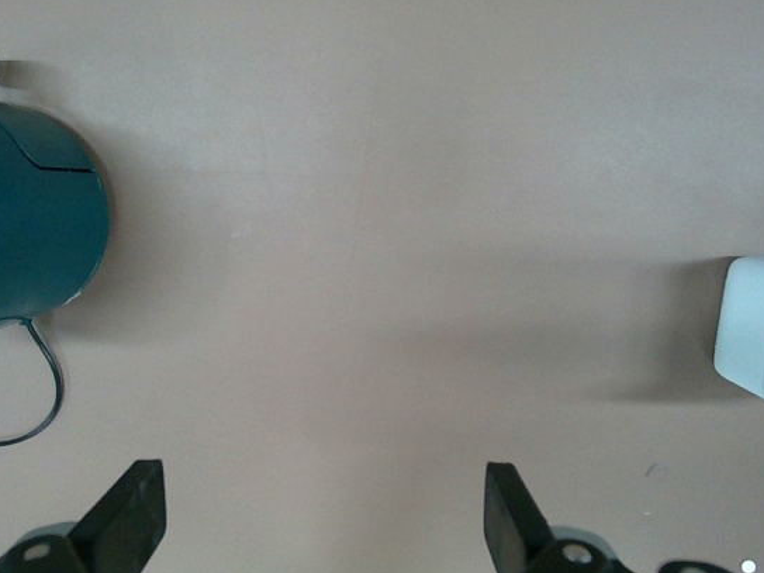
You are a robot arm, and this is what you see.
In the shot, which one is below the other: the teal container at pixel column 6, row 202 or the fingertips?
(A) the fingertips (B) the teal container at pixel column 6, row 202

A

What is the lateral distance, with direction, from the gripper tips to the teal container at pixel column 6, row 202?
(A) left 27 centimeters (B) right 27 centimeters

A

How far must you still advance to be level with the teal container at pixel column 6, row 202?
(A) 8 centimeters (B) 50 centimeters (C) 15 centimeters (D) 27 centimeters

D

